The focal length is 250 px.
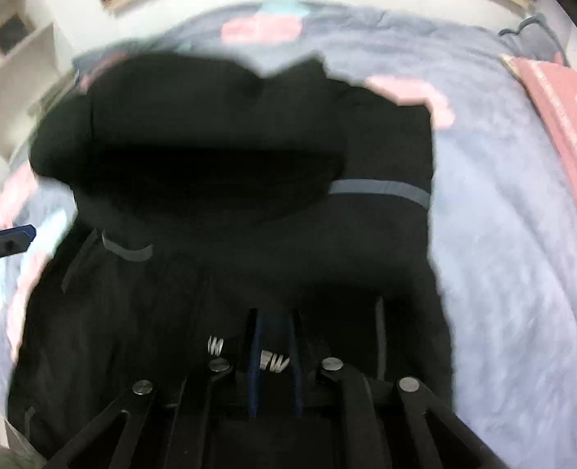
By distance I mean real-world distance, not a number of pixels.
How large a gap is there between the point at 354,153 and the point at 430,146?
0.095 m

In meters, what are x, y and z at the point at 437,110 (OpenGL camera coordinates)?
(0.232, 0.196, -0.305)

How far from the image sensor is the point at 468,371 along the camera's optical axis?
18.0 cm

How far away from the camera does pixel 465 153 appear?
28.1cm

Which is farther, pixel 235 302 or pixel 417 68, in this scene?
pixel 417 68

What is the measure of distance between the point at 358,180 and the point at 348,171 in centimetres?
1.3

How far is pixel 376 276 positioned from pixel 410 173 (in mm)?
114

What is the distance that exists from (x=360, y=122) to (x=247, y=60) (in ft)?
1.093

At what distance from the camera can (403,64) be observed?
0.368 metres

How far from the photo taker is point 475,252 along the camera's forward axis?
0.761 ft

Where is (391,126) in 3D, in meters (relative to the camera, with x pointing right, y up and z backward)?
(0.120, 0.126, -0.256)

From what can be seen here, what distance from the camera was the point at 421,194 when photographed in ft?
0.735

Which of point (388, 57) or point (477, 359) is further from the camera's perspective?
point (388, 57)

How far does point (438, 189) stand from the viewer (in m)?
0.270

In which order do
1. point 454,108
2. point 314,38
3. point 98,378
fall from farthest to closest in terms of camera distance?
point 314,38 > point 454,108 > point 98,378

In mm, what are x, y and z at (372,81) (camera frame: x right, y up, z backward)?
(146, 261, -354)

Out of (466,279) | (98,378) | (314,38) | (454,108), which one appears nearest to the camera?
(98,378)

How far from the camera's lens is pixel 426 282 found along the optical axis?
0.199 meters

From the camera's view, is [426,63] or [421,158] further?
[426,63]

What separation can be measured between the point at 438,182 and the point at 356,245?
0.165 metres

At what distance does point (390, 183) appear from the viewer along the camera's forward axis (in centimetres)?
23.0

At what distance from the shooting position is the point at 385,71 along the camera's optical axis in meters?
0.366

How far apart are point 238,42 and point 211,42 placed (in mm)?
83
